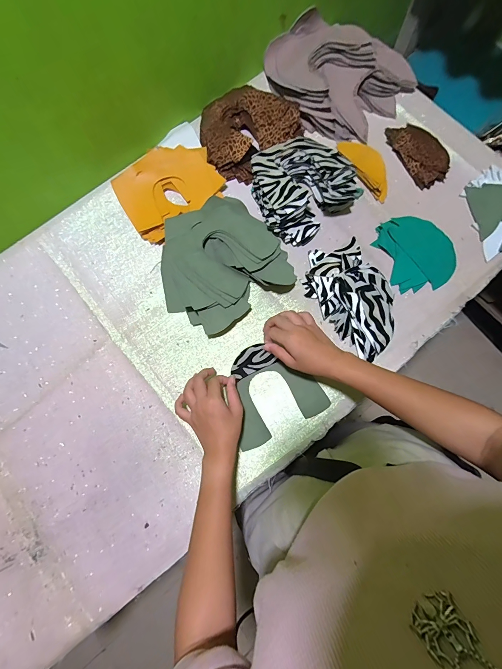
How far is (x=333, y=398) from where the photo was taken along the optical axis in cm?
49.9

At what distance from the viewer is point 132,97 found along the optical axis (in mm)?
548

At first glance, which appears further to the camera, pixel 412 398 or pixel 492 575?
pixel 412 398

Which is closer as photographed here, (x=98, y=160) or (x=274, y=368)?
(x=274, y=368)

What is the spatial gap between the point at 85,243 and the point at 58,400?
0.290 metres

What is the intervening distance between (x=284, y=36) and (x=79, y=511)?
3.081 ft

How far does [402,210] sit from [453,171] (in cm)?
11.8

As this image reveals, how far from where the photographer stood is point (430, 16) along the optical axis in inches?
32.40

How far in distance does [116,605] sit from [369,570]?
428mm

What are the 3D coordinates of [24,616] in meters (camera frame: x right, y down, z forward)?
(-0.324, 0.404, 0.434)

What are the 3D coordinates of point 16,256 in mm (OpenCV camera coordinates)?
(-436, -145, 565)

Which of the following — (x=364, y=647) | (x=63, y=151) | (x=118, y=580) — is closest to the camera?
(x=364, y=647)

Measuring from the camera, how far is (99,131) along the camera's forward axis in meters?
0.556

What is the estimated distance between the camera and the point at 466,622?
167 millimetres

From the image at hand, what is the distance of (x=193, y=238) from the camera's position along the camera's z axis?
0.516 metres

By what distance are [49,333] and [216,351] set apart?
0.975ft

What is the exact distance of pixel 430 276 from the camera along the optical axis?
0.529 meters

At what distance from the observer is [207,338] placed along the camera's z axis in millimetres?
527

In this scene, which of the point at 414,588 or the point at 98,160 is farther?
the point at 98,160

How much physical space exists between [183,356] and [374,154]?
523 millimetres

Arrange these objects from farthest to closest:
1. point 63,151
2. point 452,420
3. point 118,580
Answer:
point 63,151
point 118,580
point 452,420

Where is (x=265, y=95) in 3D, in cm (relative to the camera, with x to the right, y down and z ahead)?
(2.9, -46.6, 59.2)

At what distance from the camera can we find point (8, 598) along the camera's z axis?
43.8 centimetres
